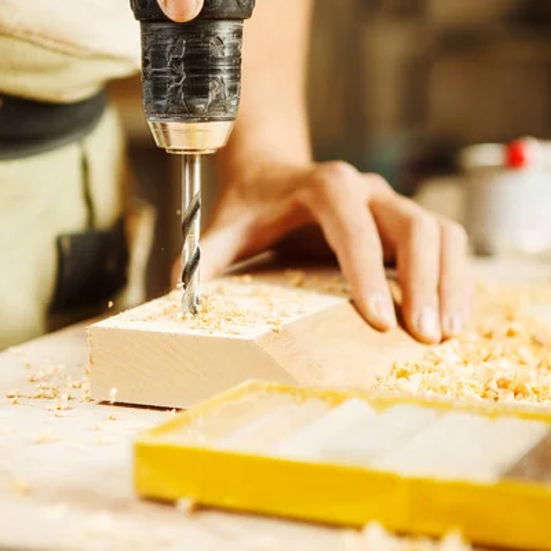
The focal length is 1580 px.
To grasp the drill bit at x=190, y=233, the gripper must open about 8 millimeters.
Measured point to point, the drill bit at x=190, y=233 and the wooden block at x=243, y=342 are 70 millimeters apart.
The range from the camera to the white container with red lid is 1352 millimeters.
